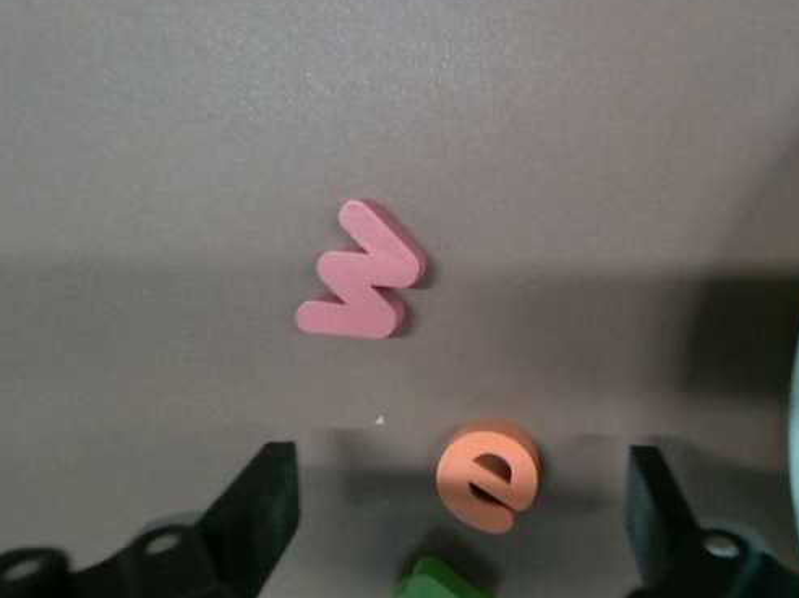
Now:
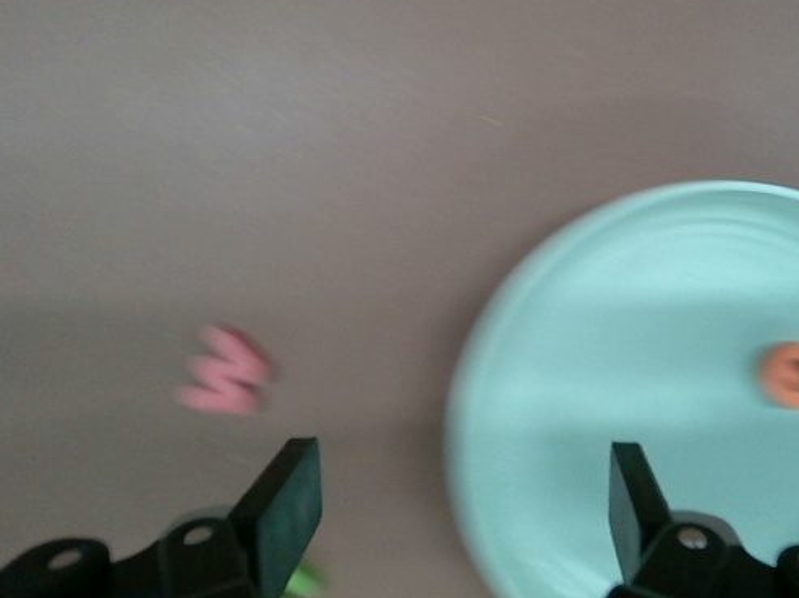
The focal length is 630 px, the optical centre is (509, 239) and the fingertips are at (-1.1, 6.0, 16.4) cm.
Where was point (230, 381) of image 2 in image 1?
[363, 284]
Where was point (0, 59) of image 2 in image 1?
out of view
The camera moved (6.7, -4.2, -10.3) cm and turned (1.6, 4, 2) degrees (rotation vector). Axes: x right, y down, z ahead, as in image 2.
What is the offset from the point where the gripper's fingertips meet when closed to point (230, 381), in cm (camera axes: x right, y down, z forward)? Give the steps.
Same point in image 1: (363, 284)
Lens distortion: small
Corrected for the turn = (363, 284) rotated by (-1.6, -4, -2) degrees = (317, 309)
Shift in x = 317 − 230 = 87 px
Pixels from centre = 317 − 509 = -192 px
Depth = (focal length × move right − pixels from centre × move ahead) ÷ shift = (630 × 6.7 − (-192) × (-10.3)) ÷ 87 = (4221 − 1977.6) ÷ 87 = 2243.4 ÷ 87 = 25.8 cm
Right of the camera ≈ -11.5 cm
Down from the camera ≈ 5.9 cm
From the fingertips = (right, down, depth) − fingertips = (-11.5, 5.9, 25.8) − (-1.1, 6.0, 16.4) = (-10.4, -0.1, 9.4) cm
Between the fingers? no
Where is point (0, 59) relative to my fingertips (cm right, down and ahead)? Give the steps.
Same point in image 1: out of view, so can't triangulate
Depth by eye ≈ 25.5 cm
Right of the camera ≈ -20.9 cm
Down from the camera ≈ -7.4 cm
From the fingertips = (right, down, depth) − fingertips = (-20.9, -7.4, 25.5) − (-1.1, 6.0, 16.4) = (-19.8, -13.4, 9.1) cm
Between the fingers? no
